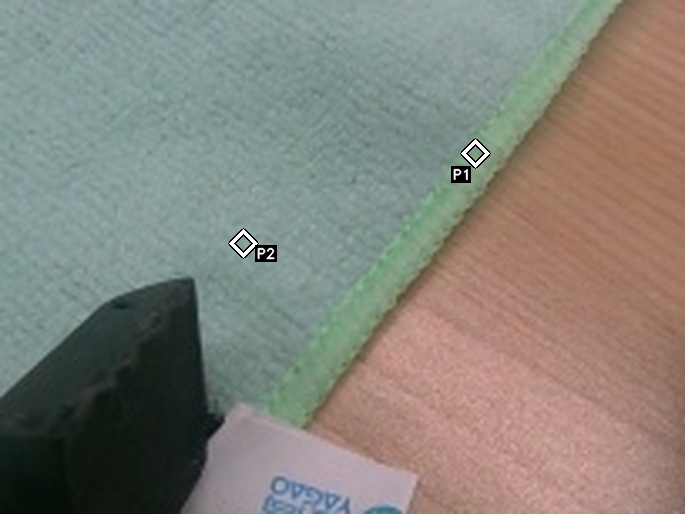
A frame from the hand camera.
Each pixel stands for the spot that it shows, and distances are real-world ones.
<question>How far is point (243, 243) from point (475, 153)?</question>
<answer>About 4.1cm</answer>
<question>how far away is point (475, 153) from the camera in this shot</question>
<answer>About 12.1cm</answer>
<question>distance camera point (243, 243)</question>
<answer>About 11.8cm</answer>
